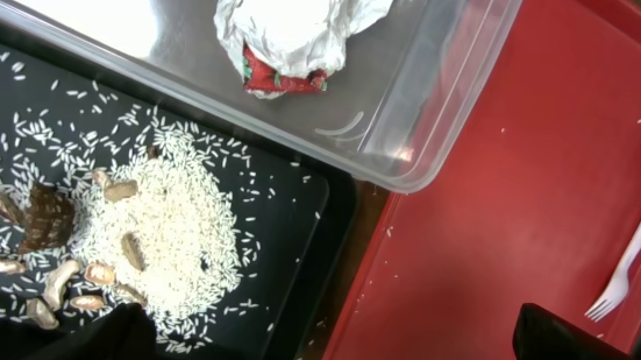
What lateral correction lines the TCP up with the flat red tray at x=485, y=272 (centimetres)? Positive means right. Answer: 13.1
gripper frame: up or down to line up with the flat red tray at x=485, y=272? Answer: down
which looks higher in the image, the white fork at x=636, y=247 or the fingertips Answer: the white fork at x=636, y=247
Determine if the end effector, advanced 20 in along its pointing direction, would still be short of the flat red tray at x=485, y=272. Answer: no
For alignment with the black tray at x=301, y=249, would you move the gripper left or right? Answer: left
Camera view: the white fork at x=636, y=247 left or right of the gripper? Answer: right
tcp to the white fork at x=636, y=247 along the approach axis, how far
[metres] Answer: 0.230
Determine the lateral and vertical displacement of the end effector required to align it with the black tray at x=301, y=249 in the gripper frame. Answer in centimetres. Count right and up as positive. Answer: -2.5, -9.5
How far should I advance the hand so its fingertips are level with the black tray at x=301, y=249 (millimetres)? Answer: 168
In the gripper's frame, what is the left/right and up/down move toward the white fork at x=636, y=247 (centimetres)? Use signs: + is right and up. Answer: 29.3, -13.7
